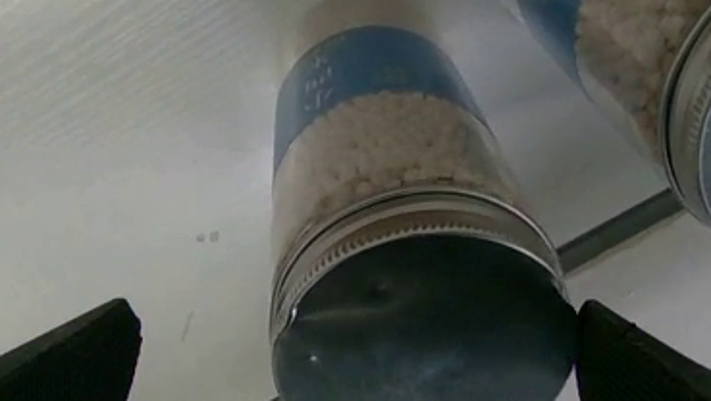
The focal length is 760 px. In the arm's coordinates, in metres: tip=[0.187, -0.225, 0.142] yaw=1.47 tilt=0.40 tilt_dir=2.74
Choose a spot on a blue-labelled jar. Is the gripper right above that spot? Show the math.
Blue-labelled jar: pixel (422, 319)
Going straight down, the gripper lands at: (350, 309)
Gap right in the image ≈ 0.011 m
Gap up in the image ≈ 0.009 m
Image right, in the arm's axes = (cos(yaw), sin(yaw)) = (cos(1.47), sin(1.47)) = (0.101, 0.995)
Image up, in the arm's axes = (-sin(yaw), cos(yaw)) = (-0.995, 0.101)
Move = gap right × image right + gap up × image up = 0.011 × (0.101, 0.995) + 0.009 × (-0.995, 0.101) = (-0.008, 0.012) m
New position = tip + move = (0.187, -0.225) + (-0.008, 0.012) = (0.179, -0.213) m
Length of the move = √((-0.008)² + 0.012²) = 0.014 m
Lined up (within 0.02 m)? 0.014 < 0.02, so yes
